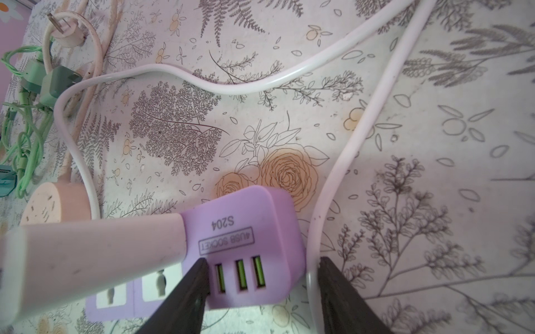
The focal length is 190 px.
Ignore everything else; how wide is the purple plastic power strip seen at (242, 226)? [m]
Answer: roughly 0.061 m
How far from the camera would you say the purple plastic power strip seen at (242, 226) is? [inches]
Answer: roughly 3.6 in
